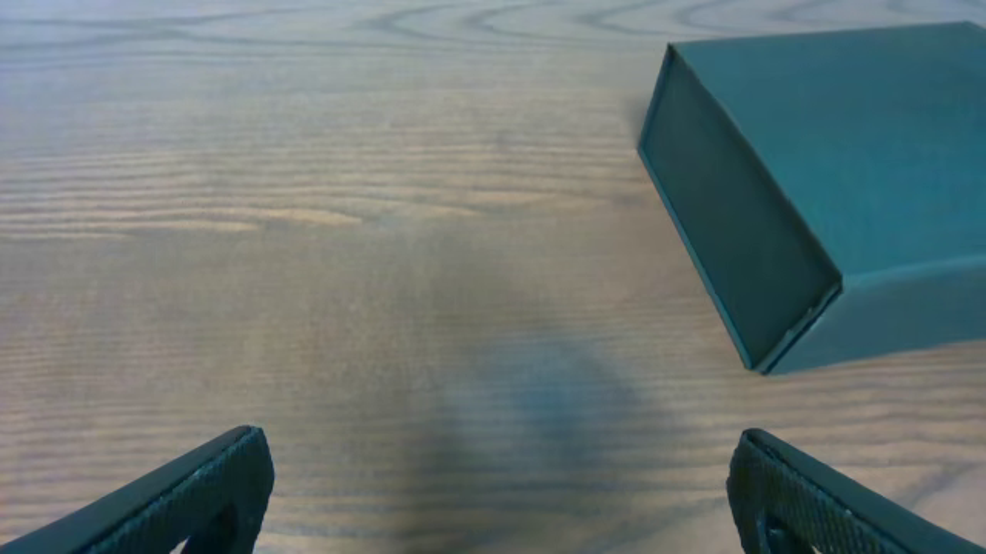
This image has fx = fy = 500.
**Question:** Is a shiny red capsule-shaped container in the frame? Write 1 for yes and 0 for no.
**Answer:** 0

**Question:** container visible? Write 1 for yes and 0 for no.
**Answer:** 1

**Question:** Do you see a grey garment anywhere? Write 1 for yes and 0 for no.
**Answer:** 0

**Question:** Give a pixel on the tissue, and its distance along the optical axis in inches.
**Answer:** I don't see the tissue anywhere in the frame.

